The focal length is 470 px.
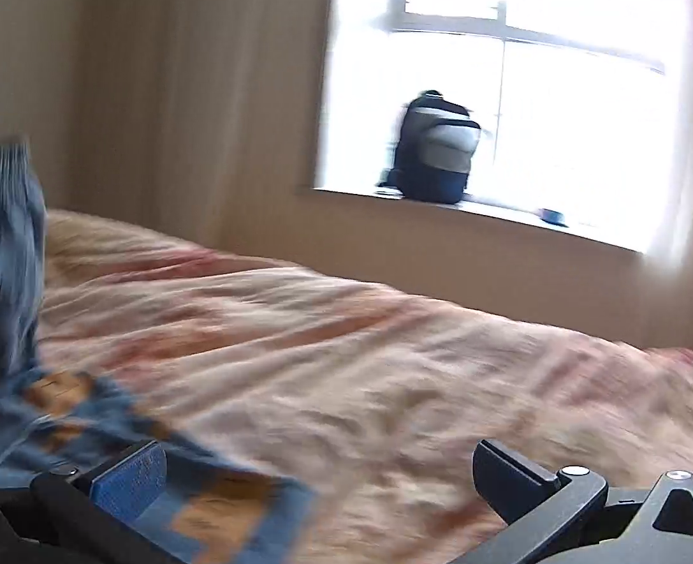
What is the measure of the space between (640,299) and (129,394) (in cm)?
159.3

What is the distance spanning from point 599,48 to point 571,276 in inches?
50.16

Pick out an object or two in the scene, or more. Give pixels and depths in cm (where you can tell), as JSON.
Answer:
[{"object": "backpack", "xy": [437, 149], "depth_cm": 169.1}, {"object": "bedspread", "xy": [377, 346], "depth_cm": 43.9}, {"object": "window", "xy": [505, 81]}]

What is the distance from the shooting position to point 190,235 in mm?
1902

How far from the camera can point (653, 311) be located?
1.34 meters

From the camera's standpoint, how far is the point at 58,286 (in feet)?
1.71

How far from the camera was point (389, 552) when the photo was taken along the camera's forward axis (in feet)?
0.72

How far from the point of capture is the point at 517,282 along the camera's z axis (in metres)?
1.60

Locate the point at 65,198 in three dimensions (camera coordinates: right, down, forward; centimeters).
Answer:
(-143.3, -46.1, 212.1)

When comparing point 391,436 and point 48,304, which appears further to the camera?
point 48,304

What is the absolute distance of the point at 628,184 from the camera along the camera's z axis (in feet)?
6.41

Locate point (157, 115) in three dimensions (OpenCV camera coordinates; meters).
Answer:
(-0.818, -0.748, 1.891)

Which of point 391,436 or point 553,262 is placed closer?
point 391,436

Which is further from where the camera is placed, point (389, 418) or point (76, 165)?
point (76, 165)

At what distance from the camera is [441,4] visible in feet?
7.03

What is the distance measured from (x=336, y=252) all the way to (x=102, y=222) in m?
1.19

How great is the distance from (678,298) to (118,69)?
243.3cm

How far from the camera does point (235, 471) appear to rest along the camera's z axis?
0.26m
